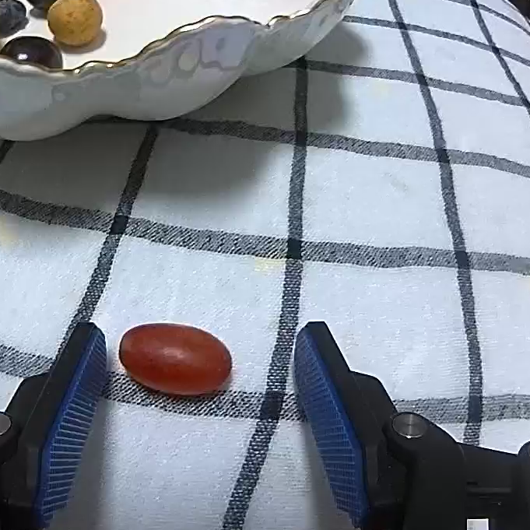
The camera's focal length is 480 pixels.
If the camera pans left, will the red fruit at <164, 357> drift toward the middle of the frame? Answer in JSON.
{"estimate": "yes"}
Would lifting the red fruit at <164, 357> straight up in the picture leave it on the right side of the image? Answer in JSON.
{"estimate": "no"}
